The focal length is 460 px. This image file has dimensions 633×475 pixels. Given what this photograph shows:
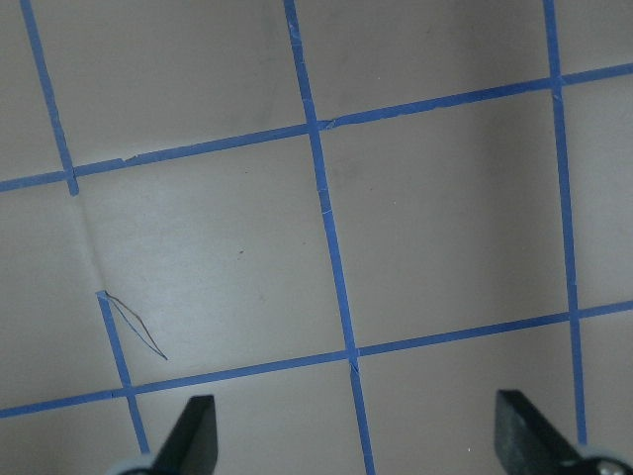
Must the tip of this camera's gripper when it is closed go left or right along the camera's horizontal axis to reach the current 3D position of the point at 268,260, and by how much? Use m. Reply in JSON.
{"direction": "left", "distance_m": 0.067}

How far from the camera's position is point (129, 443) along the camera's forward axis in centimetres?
51.2

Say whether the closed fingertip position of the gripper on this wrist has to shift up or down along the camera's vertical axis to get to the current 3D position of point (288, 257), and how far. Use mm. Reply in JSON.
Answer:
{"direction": "up", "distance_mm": 36}

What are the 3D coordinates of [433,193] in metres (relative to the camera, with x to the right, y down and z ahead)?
(0.112, -0.041, 0.461)

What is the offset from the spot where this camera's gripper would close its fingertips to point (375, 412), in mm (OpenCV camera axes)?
(48, 137, 346)

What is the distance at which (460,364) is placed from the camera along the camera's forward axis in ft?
1.627

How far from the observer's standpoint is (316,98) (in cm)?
44.3

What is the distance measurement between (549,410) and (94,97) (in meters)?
0.580

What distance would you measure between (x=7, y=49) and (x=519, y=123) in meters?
0.499

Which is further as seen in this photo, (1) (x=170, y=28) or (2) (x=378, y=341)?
(2) (x=378, y=341)

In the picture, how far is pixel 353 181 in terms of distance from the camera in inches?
18.05

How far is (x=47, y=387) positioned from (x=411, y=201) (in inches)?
17.36

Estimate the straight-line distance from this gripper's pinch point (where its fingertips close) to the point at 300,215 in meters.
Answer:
0.317

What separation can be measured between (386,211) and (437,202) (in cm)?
5.3

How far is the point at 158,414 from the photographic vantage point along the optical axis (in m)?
0.505

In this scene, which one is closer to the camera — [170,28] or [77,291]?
[170,28]

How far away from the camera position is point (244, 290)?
0.479 meters

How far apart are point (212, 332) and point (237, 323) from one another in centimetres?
3.0

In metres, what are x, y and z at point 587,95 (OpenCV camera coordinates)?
(0.259, -0.135, 0.444)

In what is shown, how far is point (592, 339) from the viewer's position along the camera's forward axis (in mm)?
491

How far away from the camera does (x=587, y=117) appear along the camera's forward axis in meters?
0.448

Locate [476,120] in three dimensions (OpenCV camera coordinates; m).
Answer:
(0.151, -0.112, 0.448)

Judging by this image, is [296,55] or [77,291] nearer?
[296,55]

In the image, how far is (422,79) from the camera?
17.36 inches

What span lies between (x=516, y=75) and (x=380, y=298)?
0.258m
